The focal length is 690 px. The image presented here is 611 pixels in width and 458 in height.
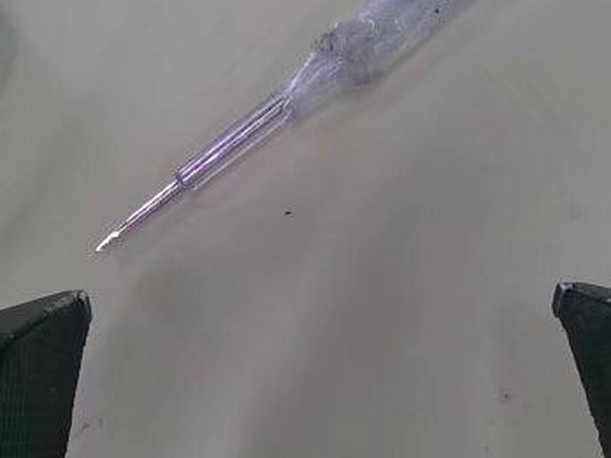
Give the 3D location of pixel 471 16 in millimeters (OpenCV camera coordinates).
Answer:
(34, -44, 147)

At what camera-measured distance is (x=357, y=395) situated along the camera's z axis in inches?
4.94

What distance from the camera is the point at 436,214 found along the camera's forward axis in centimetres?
13.5

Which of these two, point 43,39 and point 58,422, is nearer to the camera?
point 58,422

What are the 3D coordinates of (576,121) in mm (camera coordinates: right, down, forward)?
(54, -21, 141)

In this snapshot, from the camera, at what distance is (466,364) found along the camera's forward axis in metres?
0.13

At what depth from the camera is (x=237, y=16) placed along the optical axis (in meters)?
0.15

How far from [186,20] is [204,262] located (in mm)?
53

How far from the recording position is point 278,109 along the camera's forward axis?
13.8 centimetres

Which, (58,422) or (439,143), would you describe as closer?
(58,422)

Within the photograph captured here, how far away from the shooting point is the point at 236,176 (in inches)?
5.39

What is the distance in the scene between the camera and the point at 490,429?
0.12 meters

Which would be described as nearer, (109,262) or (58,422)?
(58,422)

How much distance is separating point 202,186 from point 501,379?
0.220ft

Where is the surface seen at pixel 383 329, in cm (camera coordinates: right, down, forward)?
(1.4, 1.9, 12.9)

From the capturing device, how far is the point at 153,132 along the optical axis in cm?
14.0

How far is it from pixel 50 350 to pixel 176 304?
0.05m

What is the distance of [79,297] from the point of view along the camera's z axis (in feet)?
0.33

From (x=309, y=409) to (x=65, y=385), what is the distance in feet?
0.16

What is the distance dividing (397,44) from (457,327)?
5.7 centimetres
